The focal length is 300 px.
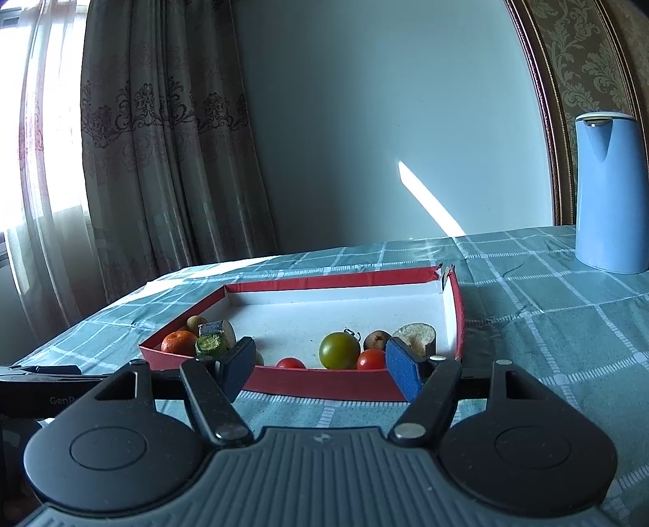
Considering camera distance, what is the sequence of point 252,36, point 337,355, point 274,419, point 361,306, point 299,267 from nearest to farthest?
point 274,419
point 337,355
point 361,306
point 299,267
point 252,36

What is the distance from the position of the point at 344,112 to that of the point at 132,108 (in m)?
0.825

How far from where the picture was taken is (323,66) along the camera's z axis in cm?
107.4

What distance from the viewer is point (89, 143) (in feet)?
2.391

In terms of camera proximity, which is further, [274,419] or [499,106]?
[499,106]

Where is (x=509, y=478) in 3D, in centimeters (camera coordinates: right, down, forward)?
(3.4, 3.7, 3.7)

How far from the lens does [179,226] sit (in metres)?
1.023

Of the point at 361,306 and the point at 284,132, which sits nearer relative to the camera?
the point at 361,306

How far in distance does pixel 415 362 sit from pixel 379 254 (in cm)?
49.5

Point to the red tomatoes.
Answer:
(291,363)

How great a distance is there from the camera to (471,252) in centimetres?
48.3

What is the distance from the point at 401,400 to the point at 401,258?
360mm

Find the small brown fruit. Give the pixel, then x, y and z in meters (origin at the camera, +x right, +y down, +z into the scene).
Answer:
(376, 339), at (0.046, 0.058, 0.246)

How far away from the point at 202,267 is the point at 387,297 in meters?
0.571

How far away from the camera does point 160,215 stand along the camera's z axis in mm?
935

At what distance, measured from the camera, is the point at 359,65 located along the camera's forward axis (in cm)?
100.2

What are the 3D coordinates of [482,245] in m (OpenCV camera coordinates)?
(0.301, -0.047, 0.512)

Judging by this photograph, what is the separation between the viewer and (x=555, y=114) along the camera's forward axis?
0.627 metres

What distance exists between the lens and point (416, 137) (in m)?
0.997
